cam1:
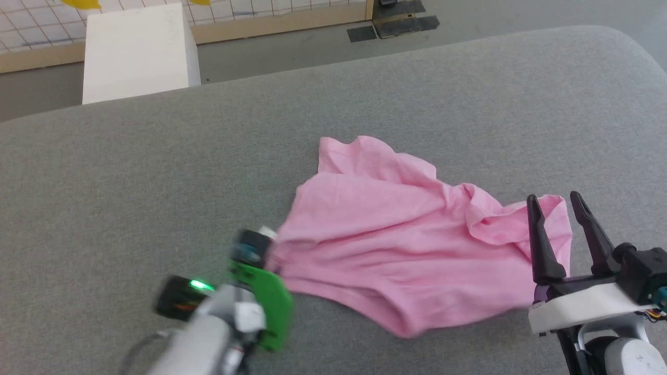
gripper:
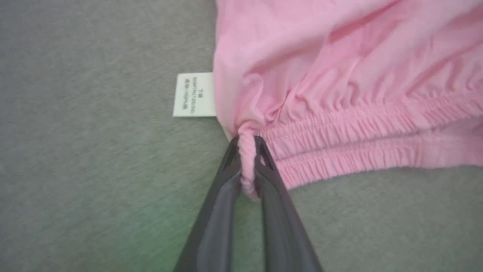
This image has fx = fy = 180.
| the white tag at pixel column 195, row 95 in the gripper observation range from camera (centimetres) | 10 |
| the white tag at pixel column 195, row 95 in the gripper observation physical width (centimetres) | 2 |
